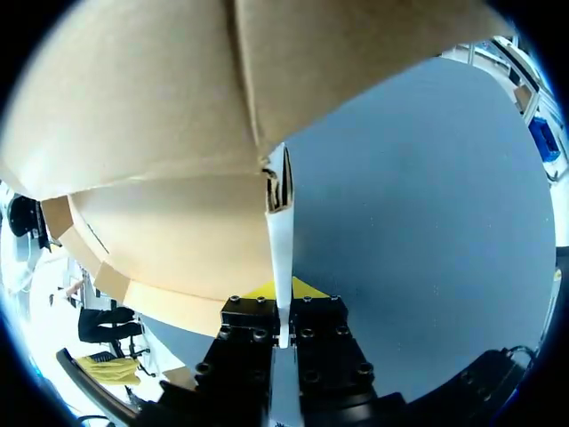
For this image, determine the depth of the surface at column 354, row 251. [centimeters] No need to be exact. 18 centimeters
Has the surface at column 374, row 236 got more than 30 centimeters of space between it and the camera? no
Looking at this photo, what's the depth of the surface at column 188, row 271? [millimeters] 126 millimeters
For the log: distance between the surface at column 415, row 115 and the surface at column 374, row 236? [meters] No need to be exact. 0.19 meters
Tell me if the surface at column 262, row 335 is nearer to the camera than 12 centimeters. yes
